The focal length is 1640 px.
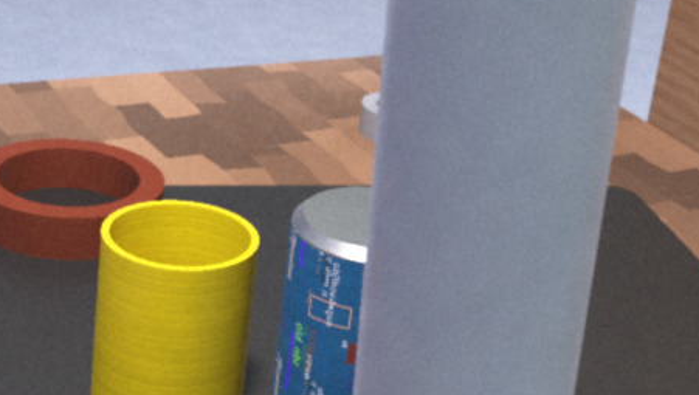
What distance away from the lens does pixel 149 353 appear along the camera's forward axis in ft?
2.293

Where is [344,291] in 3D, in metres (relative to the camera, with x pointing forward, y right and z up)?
(0.631, -0.002, -0.036)

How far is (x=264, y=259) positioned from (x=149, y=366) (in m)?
0.187

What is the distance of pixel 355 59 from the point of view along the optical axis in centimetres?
119.1

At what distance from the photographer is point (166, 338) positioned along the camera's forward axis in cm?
69.5

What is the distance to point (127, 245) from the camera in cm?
73.6

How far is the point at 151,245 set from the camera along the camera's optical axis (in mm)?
745

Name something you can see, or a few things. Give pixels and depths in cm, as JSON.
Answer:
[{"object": "mug", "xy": [172, 318], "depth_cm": 69.1}]

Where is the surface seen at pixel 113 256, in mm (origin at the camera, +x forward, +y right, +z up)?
(693, -98, -24)

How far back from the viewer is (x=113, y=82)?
1093 mm

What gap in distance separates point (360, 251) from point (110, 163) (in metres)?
0.329

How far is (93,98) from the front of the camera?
1064 millimetres

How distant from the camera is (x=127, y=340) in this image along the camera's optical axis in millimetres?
700
